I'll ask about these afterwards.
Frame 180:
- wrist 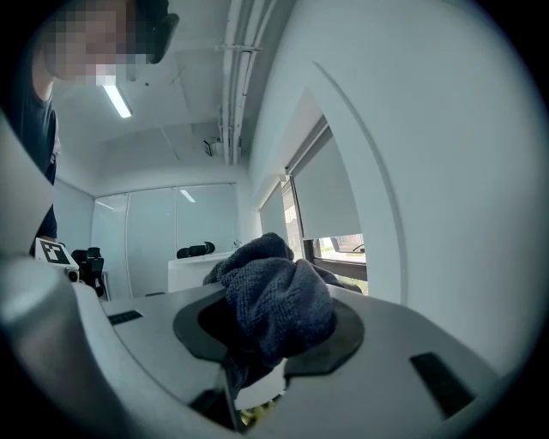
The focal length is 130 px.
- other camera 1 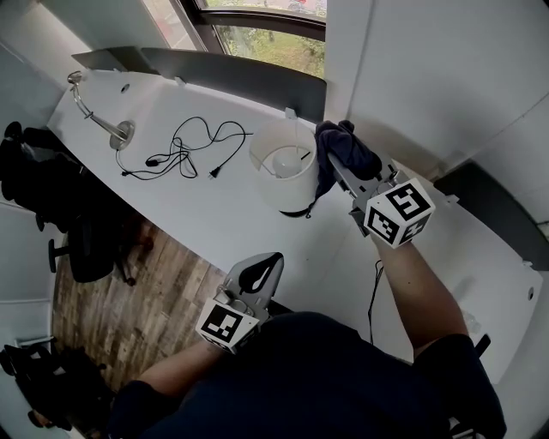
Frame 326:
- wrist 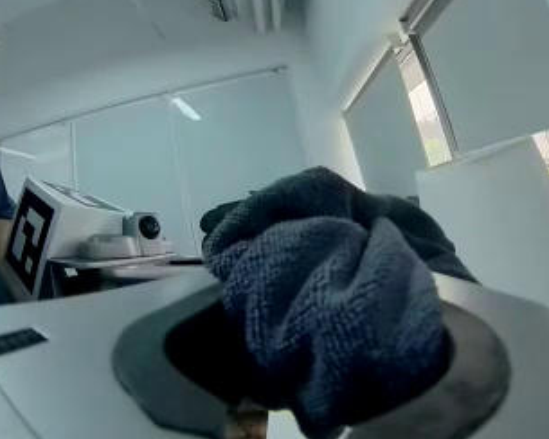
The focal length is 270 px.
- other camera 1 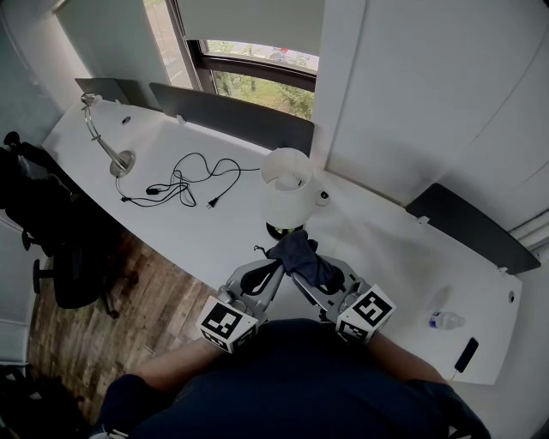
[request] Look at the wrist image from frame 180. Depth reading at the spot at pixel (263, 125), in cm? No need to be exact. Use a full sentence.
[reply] The camera sees the spot at pixel (263, 125) at a depth of 121 centimetres.
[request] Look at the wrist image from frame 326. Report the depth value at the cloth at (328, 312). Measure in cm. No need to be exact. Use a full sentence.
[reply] Judging by eye, the cloth at (328, 312) is 7 centimetres from the camera.
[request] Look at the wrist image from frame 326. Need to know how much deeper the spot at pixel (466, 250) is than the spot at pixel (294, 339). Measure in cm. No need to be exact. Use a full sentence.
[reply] From the camera, the spot at pixel (466, 250) is more distant than the spot at pixel (294, 339) by 11 centimetres.
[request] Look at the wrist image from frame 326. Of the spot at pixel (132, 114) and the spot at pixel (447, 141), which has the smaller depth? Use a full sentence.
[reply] Depth-wise, of the spot at pixel (132, 114) and the spot at pixel (447, 141), the nearer is the spot at pixel (447, 141).
